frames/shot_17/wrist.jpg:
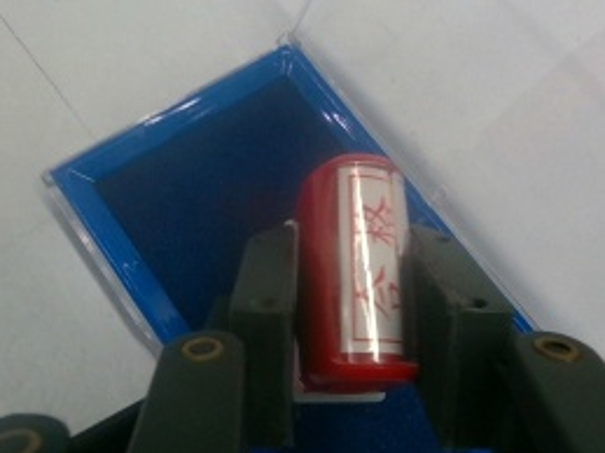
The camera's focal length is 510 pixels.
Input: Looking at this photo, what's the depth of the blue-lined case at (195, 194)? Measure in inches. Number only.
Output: 6
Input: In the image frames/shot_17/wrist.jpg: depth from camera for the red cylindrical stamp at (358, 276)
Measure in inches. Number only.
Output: 4
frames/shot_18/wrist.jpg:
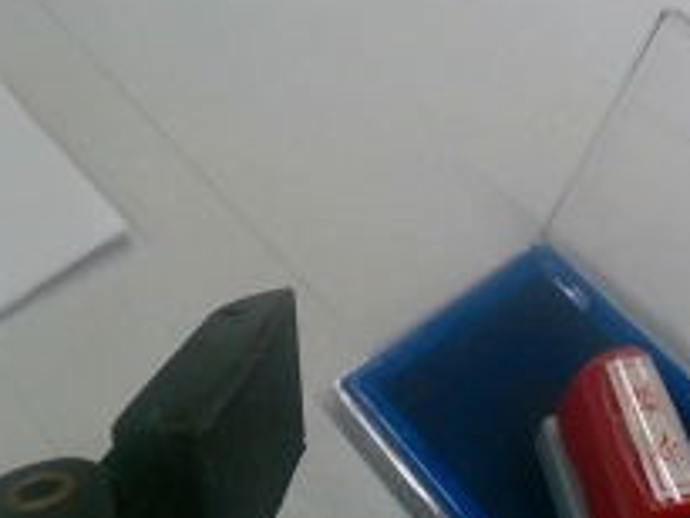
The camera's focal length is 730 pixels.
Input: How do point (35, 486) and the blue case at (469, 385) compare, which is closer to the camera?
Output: point (35, 486)
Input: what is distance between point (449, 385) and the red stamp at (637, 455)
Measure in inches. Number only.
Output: 3
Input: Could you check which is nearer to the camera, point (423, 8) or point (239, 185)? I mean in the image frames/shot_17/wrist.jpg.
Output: point (239, 185)
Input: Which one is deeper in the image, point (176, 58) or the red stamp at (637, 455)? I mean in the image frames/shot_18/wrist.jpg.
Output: point (176, 58)
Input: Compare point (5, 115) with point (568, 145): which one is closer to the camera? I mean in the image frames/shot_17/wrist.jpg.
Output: point (5, 115)
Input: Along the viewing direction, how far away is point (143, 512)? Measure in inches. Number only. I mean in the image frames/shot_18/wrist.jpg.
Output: 3
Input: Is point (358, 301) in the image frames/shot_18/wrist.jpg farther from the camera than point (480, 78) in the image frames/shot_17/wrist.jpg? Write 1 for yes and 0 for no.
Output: 1
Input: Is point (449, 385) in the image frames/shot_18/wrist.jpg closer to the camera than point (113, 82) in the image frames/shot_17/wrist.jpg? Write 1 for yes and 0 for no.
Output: 0
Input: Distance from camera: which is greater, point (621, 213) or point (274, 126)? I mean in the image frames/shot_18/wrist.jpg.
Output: point (274, 126)
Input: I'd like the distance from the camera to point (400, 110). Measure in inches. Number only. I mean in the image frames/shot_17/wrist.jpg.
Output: 7
